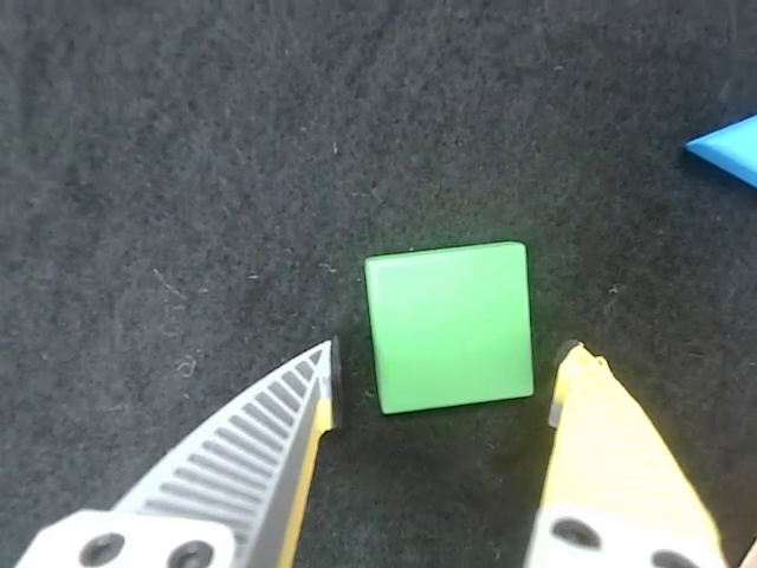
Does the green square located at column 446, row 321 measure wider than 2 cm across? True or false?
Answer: true
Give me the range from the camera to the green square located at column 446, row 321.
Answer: around 12.6 cm
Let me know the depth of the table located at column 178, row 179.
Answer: around 12.9 cm
